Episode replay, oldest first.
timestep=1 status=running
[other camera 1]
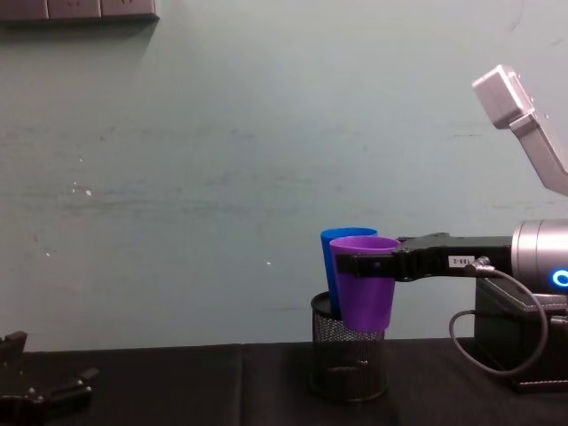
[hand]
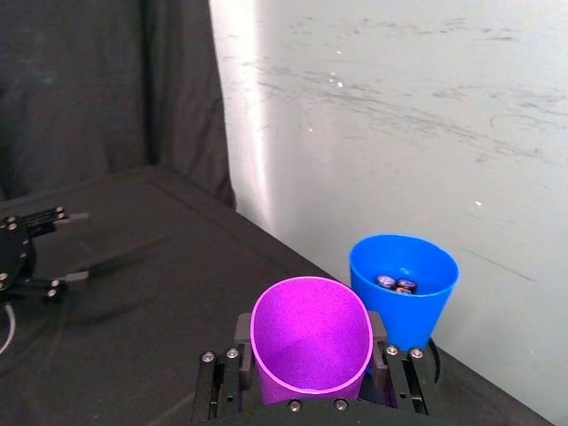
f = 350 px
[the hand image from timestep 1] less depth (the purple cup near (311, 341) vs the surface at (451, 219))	the purple cup near (311, 341)
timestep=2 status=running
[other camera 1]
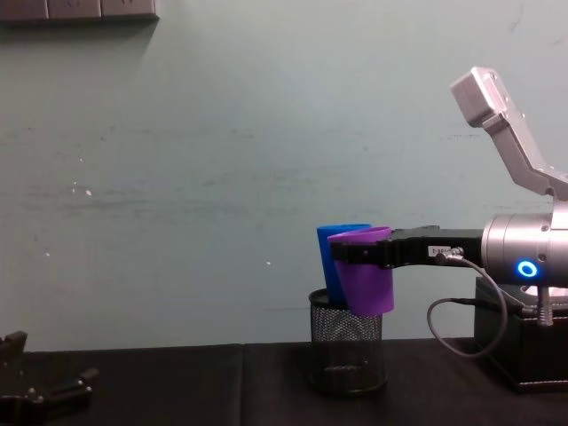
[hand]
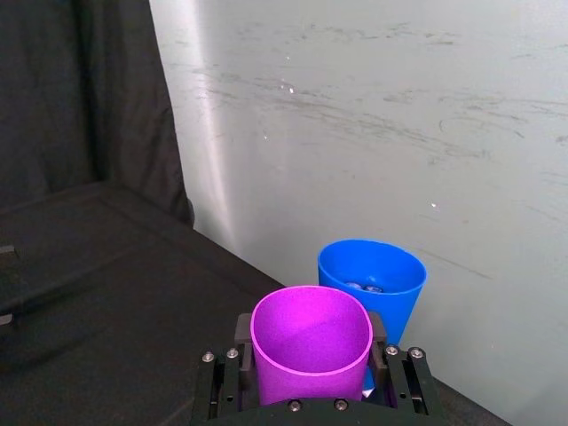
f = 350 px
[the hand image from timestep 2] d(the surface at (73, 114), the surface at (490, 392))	0.947 meters
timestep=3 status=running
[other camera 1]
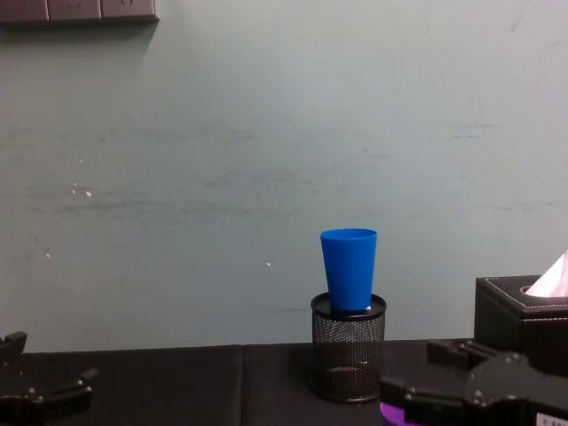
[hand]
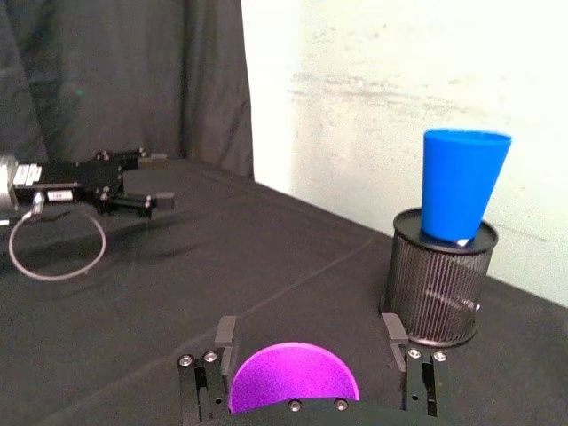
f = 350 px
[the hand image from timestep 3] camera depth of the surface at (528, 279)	0.620 meters
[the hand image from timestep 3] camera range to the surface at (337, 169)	0.923 meters
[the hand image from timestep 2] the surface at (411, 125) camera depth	0.540 meters
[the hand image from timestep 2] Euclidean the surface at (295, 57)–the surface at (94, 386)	0.601 meters
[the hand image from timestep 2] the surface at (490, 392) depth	0.614 meters
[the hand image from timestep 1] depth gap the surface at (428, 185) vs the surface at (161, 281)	0.152 meters
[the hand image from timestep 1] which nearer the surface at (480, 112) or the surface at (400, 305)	the surface at (400, 305)
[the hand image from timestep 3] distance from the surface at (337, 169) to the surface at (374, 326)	0.637 meters
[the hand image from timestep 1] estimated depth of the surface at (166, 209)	0.637 meters
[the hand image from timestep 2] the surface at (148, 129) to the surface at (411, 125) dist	0.574 meters
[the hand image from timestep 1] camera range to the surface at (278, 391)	0.135 meters
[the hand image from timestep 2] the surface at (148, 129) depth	0.801 meters
